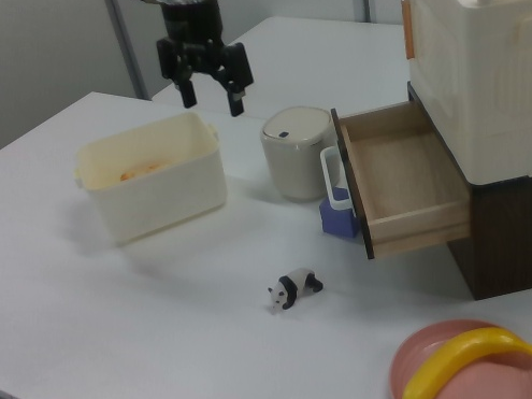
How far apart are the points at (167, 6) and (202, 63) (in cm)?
8.6
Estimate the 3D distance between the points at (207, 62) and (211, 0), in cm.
8.2
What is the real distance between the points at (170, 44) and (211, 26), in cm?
9.4
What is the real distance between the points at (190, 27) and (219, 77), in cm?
7.7
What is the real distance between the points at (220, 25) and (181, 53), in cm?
7.5
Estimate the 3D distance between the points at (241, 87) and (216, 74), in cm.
4.0
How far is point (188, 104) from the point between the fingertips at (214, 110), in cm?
4.4
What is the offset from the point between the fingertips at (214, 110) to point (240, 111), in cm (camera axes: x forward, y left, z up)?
-3.6, -4.3, -0.5
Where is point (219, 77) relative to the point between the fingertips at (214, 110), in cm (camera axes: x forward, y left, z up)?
-6.1, -1.9, 3.8
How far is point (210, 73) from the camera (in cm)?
89.1
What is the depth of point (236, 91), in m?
0.896
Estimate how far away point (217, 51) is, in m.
0.875
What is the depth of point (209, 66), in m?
0.885
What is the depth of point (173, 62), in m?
0.958
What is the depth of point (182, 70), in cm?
91.9
